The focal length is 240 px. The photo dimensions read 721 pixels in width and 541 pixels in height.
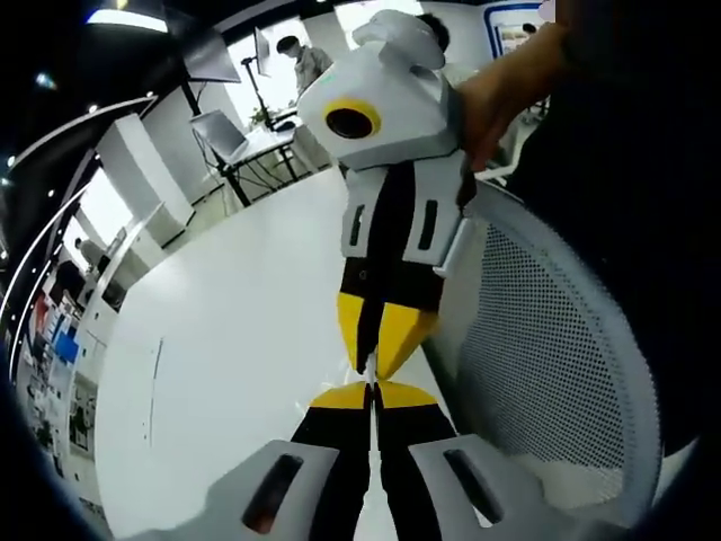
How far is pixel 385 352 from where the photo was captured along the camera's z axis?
0.12 metres

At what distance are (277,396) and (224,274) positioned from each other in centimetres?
35.6

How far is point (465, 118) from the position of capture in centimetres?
12.1

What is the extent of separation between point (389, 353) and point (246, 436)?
0.28m

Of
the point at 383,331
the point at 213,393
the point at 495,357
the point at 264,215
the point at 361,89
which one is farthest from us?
the point at 264,215

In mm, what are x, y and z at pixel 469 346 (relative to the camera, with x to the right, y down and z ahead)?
(124, 91, 262)

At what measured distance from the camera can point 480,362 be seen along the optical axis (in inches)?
9.54

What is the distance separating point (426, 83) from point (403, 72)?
0.01 m

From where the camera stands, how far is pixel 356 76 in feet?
0.26

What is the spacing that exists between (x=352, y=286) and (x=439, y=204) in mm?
70

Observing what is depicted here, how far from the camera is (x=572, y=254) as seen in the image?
12.4 centimetres

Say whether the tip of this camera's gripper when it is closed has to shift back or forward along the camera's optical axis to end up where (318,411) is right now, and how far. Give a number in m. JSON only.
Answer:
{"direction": "back", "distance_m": 0.048}

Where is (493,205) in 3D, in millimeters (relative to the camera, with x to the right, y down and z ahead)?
(115, -60, 190)

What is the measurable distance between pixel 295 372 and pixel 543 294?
305 mm

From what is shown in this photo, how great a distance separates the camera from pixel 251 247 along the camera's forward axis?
21.26 inches

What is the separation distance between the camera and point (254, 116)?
2.62m

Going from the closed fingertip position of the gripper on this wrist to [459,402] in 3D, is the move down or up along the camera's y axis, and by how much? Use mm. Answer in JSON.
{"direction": "down", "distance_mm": 99}

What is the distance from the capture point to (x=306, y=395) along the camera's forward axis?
0.887ft

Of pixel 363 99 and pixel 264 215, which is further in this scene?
pixel 264 215

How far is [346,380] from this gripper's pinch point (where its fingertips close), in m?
0.17

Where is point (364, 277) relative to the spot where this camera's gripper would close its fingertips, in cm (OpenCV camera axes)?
(0.1, -4.7, 1.5)

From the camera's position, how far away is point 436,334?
0.28 metres

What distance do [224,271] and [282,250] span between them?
17.5cm

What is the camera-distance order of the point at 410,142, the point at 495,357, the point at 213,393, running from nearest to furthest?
the point at 410,142
the point at 495,357
the point at 213,393

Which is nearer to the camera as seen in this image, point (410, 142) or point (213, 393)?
point (410, 142)

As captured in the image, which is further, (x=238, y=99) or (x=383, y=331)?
(x=238, y=99)

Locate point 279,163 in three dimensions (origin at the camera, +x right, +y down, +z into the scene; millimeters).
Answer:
(-1096, -1346, 2641)
